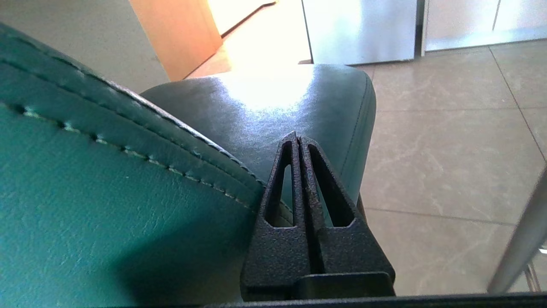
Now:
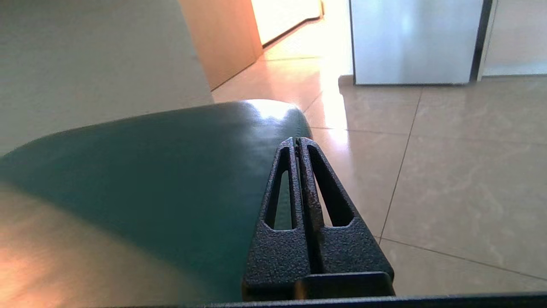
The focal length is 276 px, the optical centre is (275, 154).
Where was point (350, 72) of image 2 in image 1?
[308, 57]
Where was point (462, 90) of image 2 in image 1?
[409, 65]
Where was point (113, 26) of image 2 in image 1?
[70, 35]
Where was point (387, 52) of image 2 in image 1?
[340, 35]
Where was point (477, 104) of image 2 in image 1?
[421, 78]
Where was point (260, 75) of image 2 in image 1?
[221, 66]
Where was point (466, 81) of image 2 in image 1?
[412, 57]
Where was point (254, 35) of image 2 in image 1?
[211, 25]
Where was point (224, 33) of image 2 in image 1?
[180, 26]
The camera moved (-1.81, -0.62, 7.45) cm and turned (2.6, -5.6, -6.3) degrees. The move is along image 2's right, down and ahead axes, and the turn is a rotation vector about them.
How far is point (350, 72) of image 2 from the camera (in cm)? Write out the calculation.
Match in image 1: (308, 57)
Lens distortion: small
Corrected for the turn = (308, 57) rotated by (-2.6, 5.6, 6.3) degrees = (345, 75)
Parallax in x = 345 − 350 = -5 px, too small to triangulate
Estimated depth ≈ 184.1 cm
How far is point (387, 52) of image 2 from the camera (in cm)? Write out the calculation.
Match in image 1: (340, 35)
Lens distortion: small
Corrected for the turn = (340, 35) rotated by (-2.6, 5.6, 6.3) degrees = (380, 56)
Parallax in x = 380 − 387 = -7 px, too small to triangulate
Estimated depth ≈ 160.1 cm
